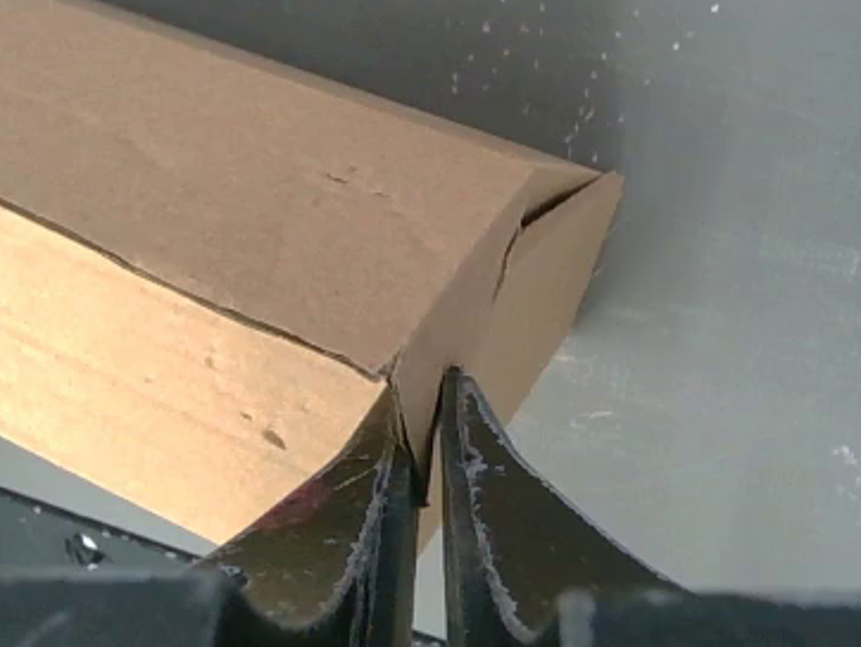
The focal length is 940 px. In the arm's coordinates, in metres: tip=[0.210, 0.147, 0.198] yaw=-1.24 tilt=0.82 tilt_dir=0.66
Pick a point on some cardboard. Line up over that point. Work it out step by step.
Cardboard: at (160, 253)
Where the gripper would land: (512, 338)
Error right in the image ≈ -0.041 m
Error up in the image ≈ 0.022 m
Image right, in the arm's axes = (cos(yaw), sin(yaw)) = (cos(-1.24), sin(-1.24)) = (0.325, -0.946)
Image up, in the arm's axes = (-sin(yaw), cos(yaw)) = (0.946, 0.325)
Move = error right × image right + error up × image up = -0.041 × (0.325, -0.946) + 0.022 × (0.946, 0.325) = (0.007, 0.046) m
Goal = tip + move = (0.210, 0.147) + (0.007, 0.046) = (0.217, 0.193) m
Length of the move = √(0.007² + 0.046²) = 0.047 m
Already lined up (within 0.02 m)? 0.047 ≥ 0.02, so no
